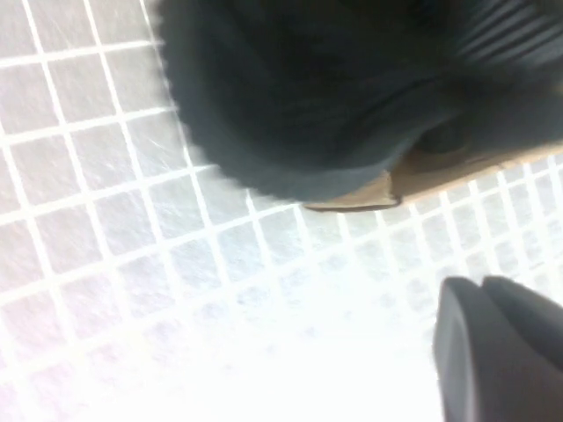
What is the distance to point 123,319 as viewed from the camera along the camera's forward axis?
375 mm

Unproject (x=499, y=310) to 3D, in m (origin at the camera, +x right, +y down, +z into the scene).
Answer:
(0.041, 0.017, 0.096)

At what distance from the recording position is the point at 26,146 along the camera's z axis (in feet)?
1.155

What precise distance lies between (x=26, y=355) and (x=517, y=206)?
1.536ft

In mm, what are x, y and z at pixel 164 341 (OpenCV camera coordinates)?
(-79, 91, 387)

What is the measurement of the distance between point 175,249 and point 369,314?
7.18 inches

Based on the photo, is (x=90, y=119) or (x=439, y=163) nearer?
(x=90, y=119)

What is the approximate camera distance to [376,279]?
46.9 cm

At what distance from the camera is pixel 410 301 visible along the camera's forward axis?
0.484 meters

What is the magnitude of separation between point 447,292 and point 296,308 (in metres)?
0.325

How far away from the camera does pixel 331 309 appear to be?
44.8 cm

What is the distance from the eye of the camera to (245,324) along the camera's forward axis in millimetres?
414

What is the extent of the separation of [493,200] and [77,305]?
0.400m

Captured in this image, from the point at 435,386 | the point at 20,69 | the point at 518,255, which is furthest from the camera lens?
the point at 518,255

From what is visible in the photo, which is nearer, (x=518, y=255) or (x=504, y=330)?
(x=504, y=330)

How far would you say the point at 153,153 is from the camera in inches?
15.27

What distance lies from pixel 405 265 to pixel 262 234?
5.74 inches

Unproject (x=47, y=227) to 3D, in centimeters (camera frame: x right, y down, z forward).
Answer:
(-15.1, 0.7, 35.6)

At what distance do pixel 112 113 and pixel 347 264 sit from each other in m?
0.226

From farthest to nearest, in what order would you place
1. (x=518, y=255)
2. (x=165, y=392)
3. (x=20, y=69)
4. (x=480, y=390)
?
(x=518, y=255) → (x=165, y=392) → (x=20, y=69) → (x=480, y=390)

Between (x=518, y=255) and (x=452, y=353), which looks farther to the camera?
(x=518, y=255)

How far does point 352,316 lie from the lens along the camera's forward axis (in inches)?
17.97

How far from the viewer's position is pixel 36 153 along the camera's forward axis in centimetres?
35.5
